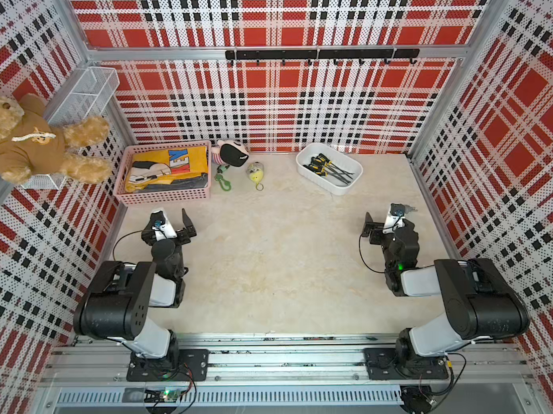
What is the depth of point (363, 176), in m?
1.084
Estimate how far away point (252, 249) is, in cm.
96.5
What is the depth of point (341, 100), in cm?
109.6
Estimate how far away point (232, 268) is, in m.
0.922
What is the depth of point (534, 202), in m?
0.723
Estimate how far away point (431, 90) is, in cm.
104.8
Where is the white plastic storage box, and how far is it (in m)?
(336, 171), 1.179 m
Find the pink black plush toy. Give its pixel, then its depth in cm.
(226, 152), 109.5 cm
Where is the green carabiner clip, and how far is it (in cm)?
(226, 185), 113.6 cm
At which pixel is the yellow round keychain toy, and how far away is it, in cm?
(255, 170), 112.5 cm
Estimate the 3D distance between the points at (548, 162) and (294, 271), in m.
0.700
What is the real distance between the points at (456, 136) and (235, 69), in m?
0.798
